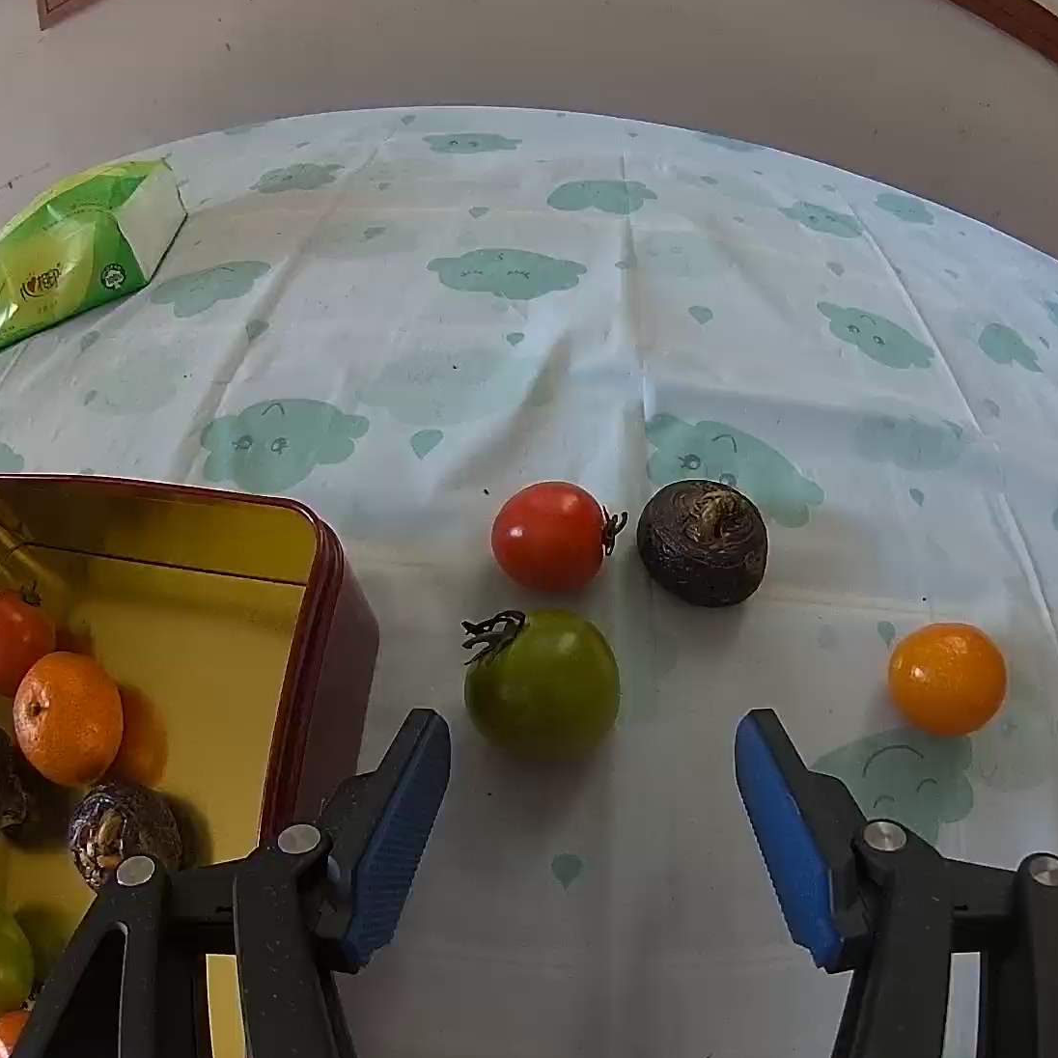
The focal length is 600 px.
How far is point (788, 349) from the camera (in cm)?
24.3
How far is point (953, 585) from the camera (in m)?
0.19
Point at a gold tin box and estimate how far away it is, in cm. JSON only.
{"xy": [118, 531], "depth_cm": 13.6}
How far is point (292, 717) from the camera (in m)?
0.10
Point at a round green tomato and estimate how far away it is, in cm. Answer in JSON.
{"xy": [542, 682], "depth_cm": 12.9}
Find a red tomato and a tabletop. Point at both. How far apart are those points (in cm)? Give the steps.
Red tomato: pixel (549, 536), depth: about 15.5 cm
Tabletop: pixel (793, 348), depth: about 24.5 cm
Difference across the image: about 13.6 cm
Depth difference = 24.5 - 15.5 = 9.0 cm
Straight-line distance = sqrt(difference across the image^2 + depth difference^2) = sqrt(13.6^2 + 9.0^2) = 16.3 cm
